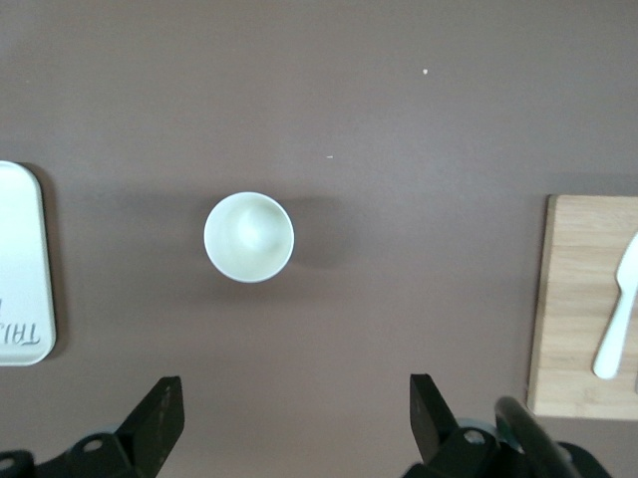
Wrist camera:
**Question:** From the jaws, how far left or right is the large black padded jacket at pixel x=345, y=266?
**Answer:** I can't see the large black padded jacket here.

